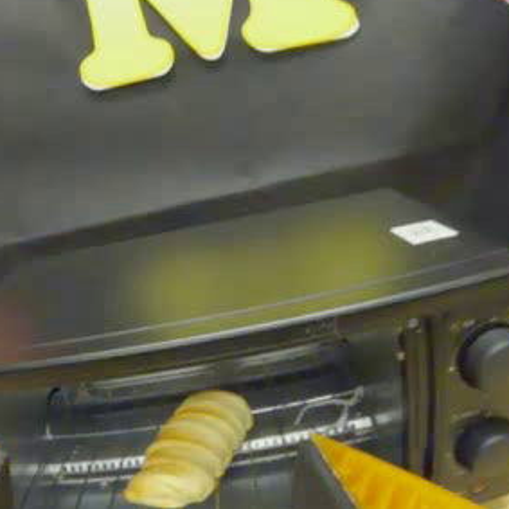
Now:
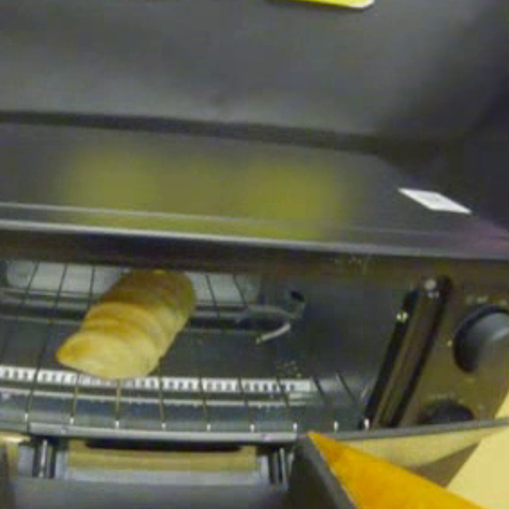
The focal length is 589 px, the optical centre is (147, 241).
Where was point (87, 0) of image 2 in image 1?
[98, 111]
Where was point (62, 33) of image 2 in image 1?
[85, 147]
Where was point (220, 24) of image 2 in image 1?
[224, 96]
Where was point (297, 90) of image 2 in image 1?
[319, 136]
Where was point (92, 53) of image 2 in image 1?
[121, 157]
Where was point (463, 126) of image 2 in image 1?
[486, 117]
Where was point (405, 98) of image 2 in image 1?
[424, 109]
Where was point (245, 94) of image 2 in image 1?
[271, 154]
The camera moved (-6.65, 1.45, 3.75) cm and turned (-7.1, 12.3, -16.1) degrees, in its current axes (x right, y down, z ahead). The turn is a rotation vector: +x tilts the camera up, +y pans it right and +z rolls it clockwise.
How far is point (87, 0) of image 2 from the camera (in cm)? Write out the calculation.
Match in image 1: (98, 111)
Lens distortion: too large to triangulate
Depth by eye ≈ 58.3 cm
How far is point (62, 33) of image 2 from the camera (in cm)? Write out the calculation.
Match in image 1: (85, 147)
Lens distortion: too large to triangulate
Depth by eye ≈ 58.6 cm
